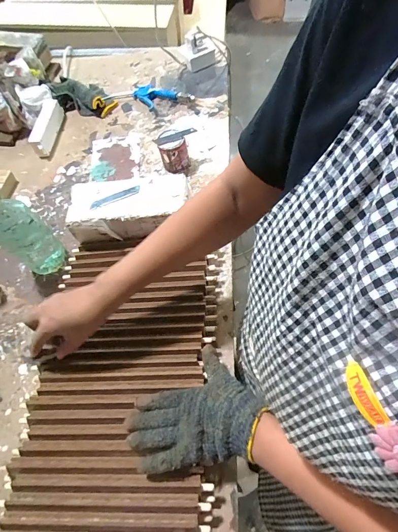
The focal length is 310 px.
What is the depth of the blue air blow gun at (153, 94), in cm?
89.6
